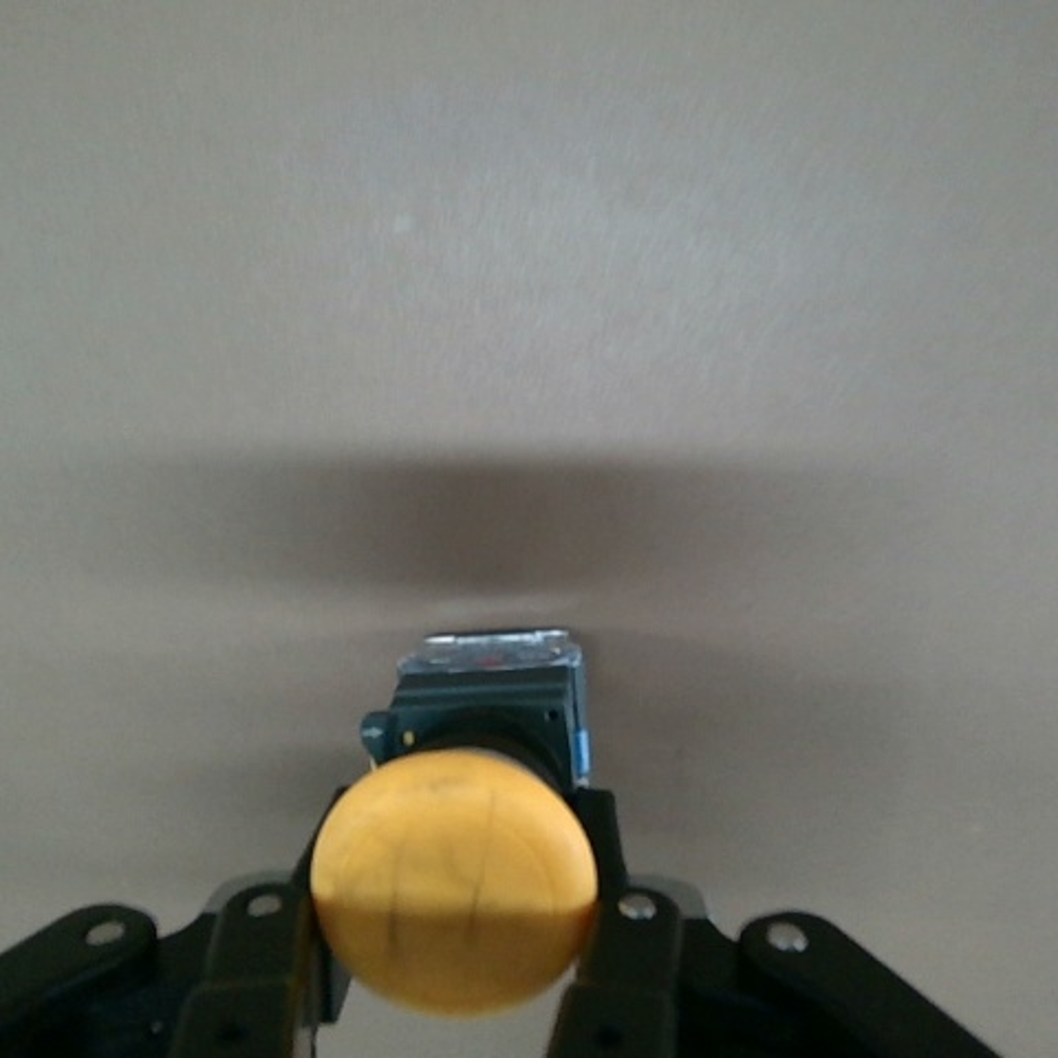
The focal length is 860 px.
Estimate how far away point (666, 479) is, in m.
0.19
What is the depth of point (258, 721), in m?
0.20
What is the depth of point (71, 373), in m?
0.18
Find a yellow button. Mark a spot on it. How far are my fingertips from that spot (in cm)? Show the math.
Where the fingertips would meet: pixel (478, 843), depth ≈ 16.4 cm
Yellow button: pixel (452, 865), depth ≈ 10.9 cm
Forward = object depth - fingertip depth = 10.9 - 16.4 = -5.5 cm
Right of the fingertips ≈ 0.0 cm
Down from the fingertips ≈ -1.7 cm
Total distance = √(forward² + right² + down²) = √((-5.5)² + 0.0² + (-1.7)²) = 5.8 cm
